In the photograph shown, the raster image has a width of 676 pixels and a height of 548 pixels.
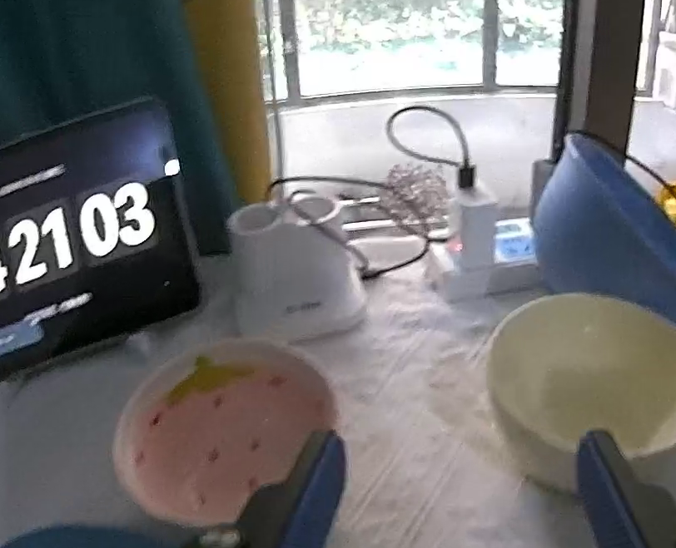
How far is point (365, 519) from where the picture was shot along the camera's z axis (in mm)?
246

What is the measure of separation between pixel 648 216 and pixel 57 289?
17.51 inches

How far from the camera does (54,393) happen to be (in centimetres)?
34.8

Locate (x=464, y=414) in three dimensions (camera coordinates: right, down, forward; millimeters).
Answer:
(76, 87, 298)

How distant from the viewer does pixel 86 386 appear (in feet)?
1.158

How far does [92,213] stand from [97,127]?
69 mm

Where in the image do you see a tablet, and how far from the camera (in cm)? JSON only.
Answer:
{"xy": [52, 252], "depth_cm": 36.3}

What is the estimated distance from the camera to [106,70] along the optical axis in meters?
0.361

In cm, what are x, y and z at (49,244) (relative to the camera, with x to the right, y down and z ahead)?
(-23.4, -2.7, 36.2)

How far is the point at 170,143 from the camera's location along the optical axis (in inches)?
15.32

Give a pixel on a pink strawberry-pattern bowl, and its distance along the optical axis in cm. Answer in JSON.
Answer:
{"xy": [227, 435], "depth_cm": 29.2}

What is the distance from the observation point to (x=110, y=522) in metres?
0.253

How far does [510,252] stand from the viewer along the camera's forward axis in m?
0.397

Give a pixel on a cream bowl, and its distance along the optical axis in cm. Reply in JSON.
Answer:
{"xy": [598, 393], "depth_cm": 27.7}

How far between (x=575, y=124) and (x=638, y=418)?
1.224ft

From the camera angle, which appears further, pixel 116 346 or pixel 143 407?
pixel 116 346

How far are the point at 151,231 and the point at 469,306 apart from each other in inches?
10.16

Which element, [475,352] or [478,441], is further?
[475,352]

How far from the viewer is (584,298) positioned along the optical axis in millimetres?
272

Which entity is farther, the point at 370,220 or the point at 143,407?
the point at 370,220
